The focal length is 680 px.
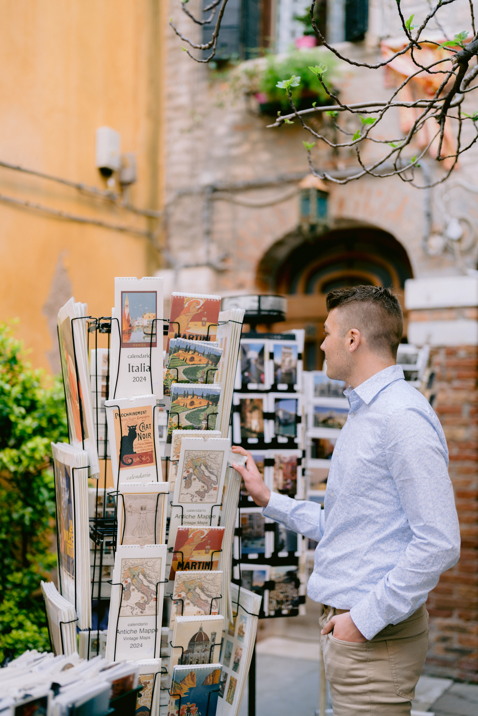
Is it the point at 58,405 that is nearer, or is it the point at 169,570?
the point at 169,570

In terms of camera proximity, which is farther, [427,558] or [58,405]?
[58,405]

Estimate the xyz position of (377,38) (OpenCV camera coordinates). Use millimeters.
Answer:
(1022, -2365, 5047)

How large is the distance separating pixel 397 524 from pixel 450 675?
10.8 feet

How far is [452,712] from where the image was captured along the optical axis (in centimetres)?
396

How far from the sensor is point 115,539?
2.32 meters

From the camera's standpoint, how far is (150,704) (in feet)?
7.22

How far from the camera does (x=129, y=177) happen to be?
5438 millimetres

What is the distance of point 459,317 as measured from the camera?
4.70 metres

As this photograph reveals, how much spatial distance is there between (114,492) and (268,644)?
11.9ft

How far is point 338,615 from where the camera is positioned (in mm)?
1932

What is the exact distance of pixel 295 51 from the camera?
16.5 ft

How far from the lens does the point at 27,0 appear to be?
4.61 m

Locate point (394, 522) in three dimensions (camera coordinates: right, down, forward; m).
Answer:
(0.43, 0.46, 1.89)

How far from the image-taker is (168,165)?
5.90m

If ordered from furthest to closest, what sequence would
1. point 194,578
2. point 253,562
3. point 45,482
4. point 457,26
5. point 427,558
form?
1. point 457,26
2. point 45,482
3. point 253,562
4. point 194,578
5. point 427,558

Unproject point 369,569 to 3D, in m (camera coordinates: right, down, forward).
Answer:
(0.36, 0.59, 1.90)

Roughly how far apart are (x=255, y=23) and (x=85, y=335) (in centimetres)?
429

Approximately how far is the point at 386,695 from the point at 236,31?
5.05m

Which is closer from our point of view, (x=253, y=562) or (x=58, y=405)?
(x=253, y=562)

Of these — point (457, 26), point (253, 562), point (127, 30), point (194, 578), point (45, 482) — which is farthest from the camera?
point (127, 30)

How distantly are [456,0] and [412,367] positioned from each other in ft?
8.24

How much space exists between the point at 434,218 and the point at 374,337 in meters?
3.11
